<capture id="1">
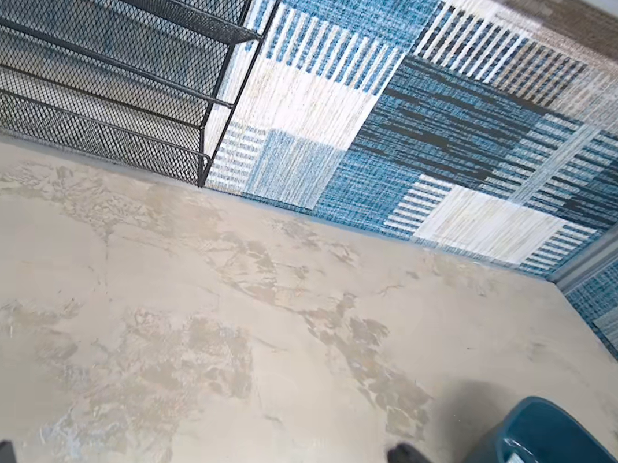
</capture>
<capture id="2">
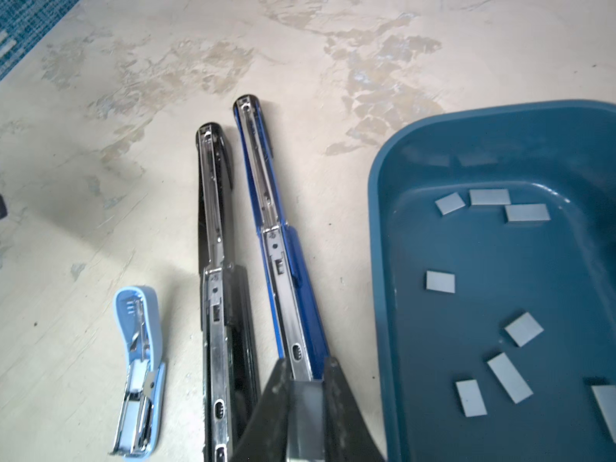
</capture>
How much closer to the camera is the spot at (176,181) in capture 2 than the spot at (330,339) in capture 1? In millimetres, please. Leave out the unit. 227
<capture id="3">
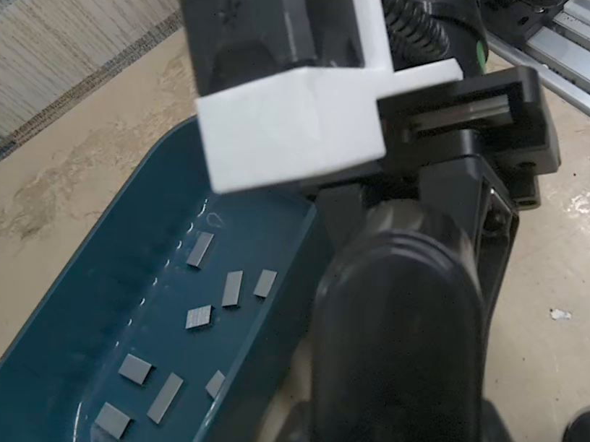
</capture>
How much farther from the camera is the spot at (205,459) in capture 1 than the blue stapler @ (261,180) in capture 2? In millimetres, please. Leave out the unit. 99
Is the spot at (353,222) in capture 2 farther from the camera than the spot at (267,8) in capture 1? No
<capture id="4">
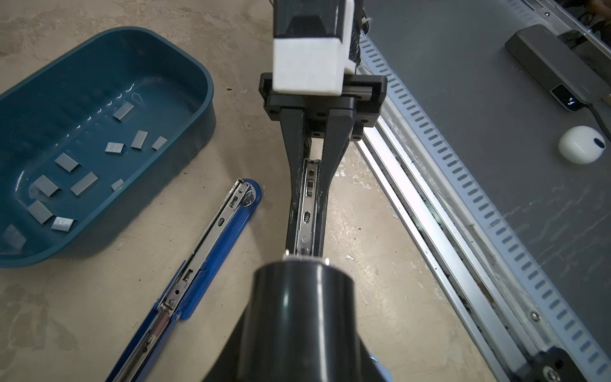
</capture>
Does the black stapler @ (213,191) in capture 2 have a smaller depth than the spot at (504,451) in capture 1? Yes
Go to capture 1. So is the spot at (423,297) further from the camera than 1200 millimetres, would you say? No
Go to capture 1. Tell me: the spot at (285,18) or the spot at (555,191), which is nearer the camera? spot at (285,18)
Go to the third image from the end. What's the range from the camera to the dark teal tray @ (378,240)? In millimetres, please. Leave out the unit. 143
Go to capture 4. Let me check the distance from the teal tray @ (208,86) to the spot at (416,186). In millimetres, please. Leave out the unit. 292
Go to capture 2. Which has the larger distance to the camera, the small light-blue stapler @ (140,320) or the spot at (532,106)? small light-blue stapler @ (140,320)
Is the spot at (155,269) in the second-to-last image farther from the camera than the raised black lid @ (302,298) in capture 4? Yes
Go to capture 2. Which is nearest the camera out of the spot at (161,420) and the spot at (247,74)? spot at (161,420)
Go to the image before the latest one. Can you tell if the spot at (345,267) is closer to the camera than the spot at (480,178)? Yes
